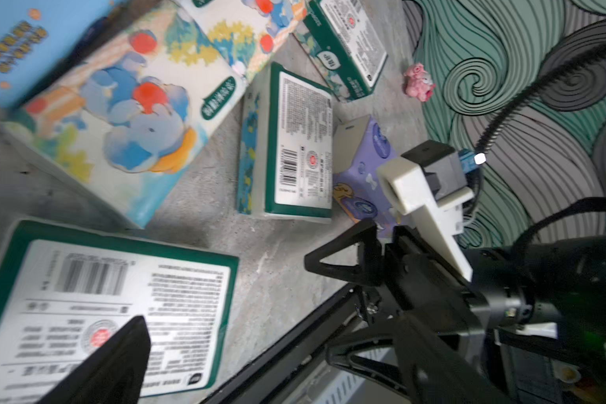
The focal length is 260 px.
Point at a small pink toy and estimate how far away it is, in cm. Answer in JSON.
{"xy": [420, 85], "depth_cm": 53.0}
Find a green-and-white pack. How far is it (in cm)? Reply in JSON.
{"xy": [336, 34], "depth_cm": 33.2}
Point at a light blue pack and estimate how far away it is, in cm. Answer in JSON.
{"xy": [8, 0], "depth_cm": 14.3}
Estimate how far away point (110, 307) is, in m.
0.158
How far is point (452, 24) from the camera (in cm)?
58.2
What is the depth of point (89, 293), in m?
0.152
